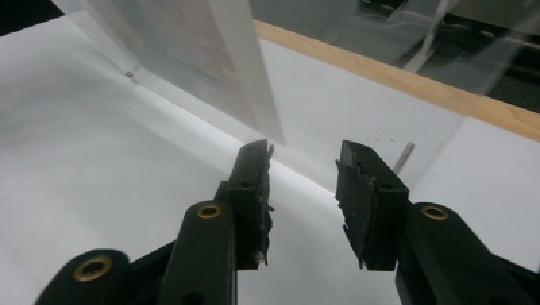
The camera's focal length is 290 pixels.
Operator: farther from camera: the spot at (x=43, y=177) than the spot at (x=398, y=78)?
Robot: No.
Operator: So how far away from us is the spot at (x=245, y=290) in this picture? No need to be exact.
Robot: Around 20 centimeters.
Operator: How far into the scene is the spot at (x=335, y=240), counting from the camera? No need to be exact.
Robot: Around 22 centimeters.
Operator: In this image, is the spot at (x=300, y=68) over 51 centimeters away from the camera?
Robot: No.
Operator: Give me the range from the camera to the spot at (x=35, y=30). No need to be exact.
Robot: Around 45 centimeters.
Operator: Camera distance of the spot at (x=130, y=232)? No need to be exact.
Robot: Around 23 centimeters.
